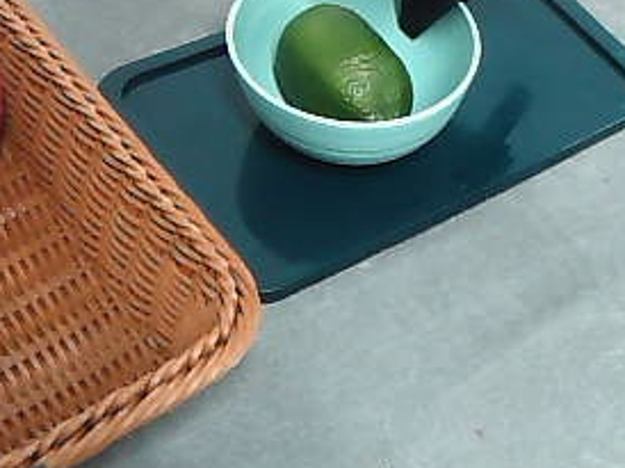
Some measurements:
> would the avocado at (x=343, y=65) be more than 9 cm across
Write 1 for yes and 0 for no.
0
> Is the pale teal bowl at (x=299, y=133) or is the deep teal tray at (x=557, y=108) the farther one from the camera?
the deep teal tray
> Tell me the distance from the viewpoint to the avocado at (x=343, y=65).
around 49.5 cm
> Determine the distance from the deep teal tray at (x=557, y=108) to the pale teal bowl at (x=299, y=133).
around 15.0 cm
